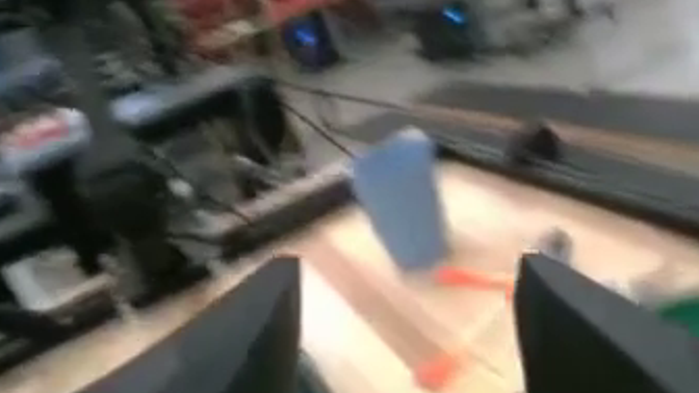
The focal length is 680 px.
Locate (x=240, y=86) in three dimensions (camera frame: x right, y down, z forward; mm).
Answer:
(-203, -206, 1263)

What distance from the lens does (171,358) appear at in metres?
0.07

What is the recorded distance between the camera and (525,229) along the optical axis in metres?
0.61

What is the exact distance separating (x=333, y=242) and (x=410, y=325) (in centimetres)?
22.4

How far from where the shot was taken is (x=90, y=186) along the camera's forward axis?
69.9 cm

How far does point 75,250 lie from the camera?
45.22 inches

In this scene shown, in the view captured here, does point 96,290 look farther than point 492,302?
Yes

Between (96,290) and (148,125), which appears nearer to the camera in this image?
(96,290)

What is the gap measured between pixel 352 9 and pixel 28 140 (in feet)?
13.02

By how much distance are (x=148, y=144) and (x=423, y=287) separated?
762 millimetres

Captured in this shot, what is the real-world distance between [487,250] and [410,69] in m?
4.60

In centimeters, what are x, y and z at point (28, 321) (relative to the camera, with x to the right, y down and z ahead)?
(-33.9, 13.1, 71.9)

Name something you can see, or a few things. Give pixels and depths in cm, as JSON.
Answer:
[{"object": "cup", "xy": [400, 198], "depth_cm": 58.8}]

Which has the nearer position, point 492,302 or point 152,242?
point 492,302

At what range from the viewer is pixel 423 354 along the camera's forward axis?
49.0cm

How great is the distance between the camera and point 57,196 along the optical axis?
3.613 feet

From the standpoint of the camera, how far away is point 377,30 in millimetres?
5033

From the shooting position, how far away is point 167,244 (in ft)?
2.48
